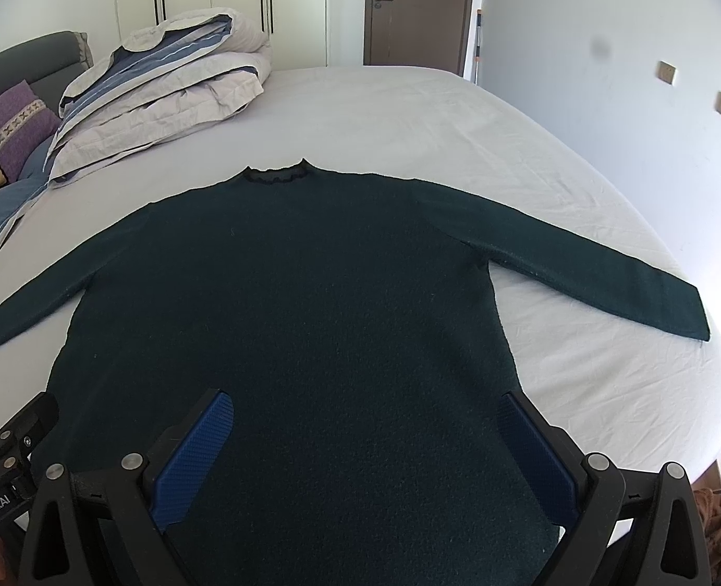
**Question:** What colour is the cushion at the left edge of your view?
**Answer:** Purple

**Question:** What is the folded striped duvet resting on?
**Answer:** The folded duvet is resting on the bed.

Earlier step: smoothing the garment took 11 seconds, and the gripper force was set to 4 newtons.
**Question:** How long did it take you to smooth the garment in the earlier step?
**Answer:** 11 seconds

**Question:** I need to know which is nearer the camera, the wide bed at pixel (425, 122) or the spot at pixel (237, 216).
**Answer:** spot at pixel (237, 216)

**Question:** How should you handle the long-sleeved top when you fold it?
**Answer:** Grip the fabric gently by its edges, fold the sleeves inward first, and smooth it flat without stretching it.

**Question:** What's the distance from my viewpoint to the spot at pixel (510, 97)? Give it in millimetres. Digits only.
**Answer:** 1690

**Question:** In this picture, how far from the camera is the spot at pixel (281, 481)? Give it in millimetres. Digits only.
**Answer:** 194

